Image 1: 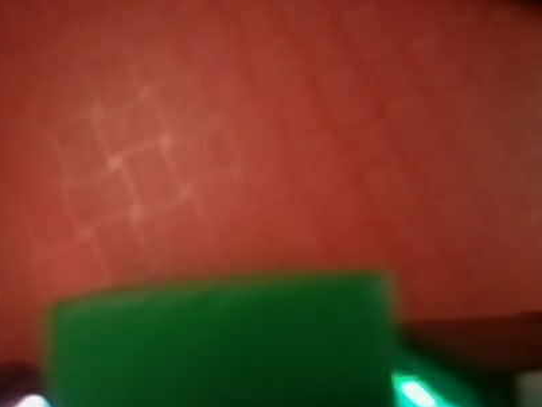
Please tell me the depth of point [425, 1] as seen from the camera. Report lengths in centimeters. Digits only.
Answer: 7.7
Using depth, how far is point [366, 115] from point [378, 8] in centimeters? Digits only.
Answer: 1.8
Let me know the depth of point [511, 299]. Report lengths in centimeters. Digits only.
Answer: 7.3
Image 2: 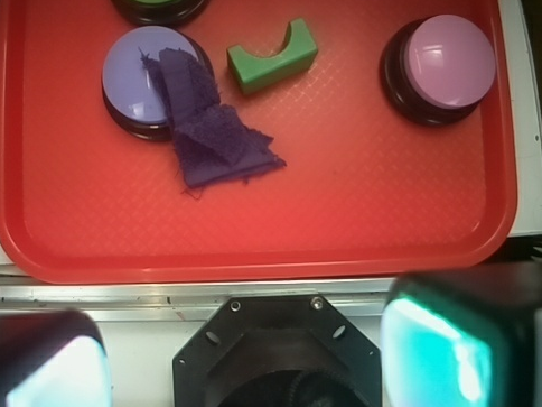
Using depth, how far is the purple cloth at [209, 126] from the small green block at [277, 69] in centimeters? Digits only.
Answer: 6.9
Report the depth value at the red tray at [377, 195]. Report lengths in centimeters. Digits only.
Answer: 29.5
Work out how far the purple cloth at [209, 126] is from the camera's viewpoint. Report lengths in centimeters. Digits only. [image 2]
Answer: 25.2
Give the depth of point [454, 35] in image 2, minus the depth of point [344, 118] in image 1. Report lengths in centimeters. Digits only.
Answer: 20.0
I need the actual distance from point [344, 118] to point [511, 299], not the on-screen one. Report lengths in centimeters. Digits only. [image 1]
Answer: 3.9
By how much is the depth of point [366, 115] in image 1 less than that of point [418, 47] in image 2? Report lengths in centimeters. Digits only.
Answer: 19.8
